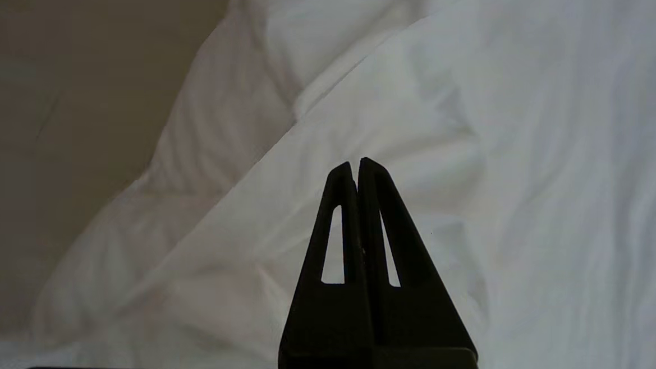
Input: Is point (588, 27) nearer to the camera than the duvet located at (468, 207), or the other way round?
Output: the duvet located at (468, 207)
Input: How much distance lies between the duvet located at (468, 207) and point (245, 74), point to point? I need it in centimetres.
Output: 22.8 cm
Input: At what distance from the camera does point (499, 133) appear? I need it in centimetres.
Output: 35.0 cm
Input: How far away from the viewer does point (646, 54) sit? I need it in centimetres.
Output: 45.6 cm
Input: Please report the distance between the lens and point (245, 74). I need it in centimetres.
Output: 32.3 cm
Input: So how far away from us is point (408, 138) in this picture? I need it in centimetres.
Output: 31.5 cm
